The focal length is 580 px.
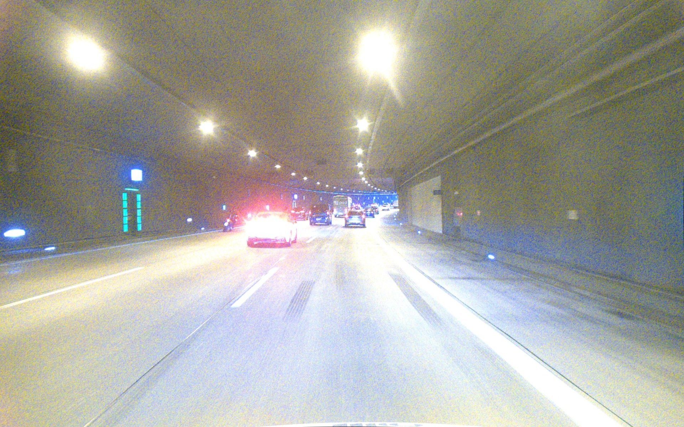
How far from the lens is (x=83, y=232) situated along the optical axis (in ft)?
76.2

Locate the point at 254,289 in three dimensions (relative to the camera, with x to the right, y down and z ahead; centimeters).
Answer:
(-179, 146, 1103)

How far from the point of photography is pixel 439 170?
34259 mm

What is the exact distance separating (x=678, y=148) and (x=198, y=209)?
34.6 metres

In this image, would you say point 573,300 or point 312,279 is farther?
point 312,279

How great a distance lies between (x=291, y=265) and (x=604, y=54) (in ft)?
30.4

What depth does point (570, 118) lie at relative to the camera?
533 inches

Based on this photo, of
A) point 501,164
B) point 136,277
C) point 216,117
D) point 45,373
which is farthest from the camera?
point 216,117

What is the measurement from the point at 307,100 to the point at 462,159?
10.2 m

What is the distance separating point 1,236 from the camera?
699 inches

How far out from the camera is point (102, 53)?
42.6 feet

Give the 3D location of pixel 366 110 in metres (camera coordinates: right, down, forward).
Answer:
(0.72, -3.61, 21.95)

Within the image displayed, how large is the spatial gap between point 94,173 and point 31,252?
7.09 m

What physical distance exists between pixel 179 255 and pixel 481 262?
967cm

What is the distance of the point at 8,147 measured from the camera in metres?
18.2

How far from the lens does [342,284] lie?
40.1 ft

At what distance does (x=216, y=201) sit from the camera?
45470mm

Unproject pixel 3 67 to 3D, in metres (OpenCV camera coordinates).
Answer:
(-8.57, -3.39, 14.33)

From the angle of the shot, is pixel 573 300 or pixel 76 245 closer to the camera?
pixel 573 300

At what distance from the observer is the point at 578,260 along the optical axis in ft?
45.3

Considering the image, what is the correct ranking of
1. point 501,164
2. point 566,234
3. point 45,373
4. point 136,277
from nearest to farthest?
point 45,373 < point 136,277 < point 566,234 < point 501,164

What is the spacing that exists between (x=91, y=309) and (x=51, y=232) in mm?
13719
